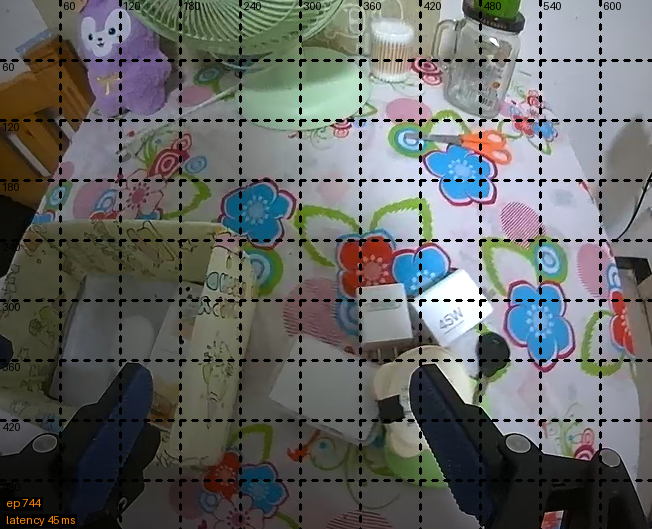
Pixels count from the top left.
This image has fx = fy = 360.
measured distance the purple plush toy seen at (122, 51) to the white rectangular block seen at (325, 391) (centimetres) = 45.9
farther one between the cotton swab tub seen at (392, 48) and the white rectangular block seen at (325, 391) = cotton swab tub
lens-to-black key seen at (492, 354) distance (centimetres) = 26.9
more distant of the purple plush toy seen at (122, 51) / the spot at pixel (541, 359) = purple plush toy seen at (122, 51)
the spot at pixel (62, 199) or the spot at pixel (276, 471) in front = spot at pixel (276, 471)
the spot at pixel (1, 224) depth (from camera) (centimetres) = 62.7
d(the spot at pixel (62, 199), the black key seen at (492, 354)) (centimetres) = 51.5
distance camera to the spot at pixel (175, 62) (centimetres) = 47.5
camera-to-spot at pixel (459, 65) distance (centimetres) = 35.4
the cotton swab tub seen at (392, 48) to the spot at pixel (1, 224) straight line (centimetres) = 93.2
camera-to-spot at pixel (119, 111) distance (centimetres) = 43.3
